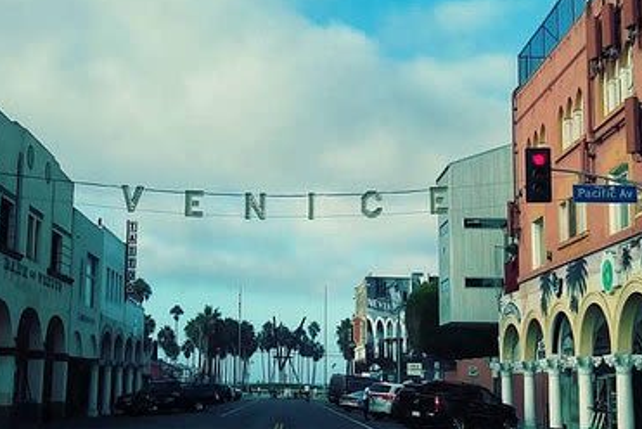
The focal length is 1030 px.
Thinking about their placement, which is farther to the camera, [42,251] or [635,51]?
[42,251]

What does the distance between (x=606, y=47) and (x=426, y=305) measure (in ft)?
128

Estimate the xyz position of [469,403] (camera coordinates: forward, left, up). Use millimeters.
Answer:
(35523, -5097, -6523)

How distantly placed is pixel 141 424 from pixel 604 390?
16.8 meters

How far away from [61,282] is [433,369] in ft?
134

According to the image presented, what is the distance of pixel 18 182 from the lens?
1391 inches

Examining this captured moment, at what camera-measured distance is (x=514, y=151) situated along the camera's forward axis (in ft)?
138

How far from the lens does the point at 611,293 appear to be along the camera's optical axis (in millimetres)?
30129

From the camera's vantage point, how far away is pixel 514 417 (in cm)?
3612

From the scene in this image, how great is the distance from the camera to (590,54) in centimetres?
3168

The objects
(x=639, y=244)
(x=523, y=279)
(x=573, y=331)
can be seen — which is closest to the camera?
(x=639, y=244)

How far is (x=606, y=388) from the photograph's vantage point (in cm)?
3454

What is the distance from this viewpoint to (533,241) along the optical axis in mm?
38899

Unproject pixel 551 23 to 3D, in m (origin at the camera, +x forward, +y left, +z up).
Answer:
(38.20, -8.36, 6.96)

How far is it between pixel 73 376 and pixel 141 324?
15973 millimetres

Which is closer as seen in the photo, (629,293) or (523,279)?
(629,293)

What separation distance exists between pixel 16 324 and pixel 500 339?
1963 centimetres

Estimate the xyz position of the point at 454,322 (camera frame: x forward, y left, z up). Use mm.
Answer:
(55373, -7104, -5805)

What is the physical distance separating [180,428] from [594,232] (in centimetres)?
1539

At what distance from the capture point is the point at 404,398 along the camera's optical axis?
37.0 m

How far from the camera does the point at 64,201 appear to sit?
42.1 meters

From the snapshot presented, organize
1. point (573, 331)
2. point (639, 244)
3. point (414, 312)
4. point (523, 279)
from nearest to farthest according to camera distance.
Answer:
point (639, 244) → point (573, 331) → point (523, 279) → point (414, 312)

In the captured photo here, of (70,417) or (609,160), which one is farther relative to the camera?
(70,417)
